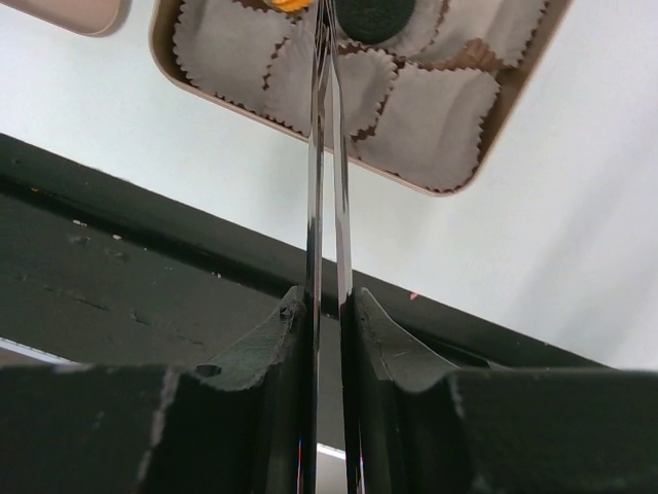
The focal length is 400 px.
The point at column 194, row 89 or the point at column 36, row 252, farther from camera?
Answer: the point at column 36, row 252
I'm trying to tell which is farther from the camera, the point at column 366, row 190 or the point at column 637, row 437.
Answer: the point at column 366, row 190
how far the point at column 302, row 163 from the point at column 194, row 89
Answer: approx. 85 mm
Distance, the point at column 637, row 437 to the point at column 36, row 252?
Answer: approx. 359 mm
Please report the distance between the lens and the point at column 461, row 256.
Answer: approx. 293 mm
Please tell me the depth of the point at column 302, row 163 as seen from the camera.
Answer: approx. 271 mm
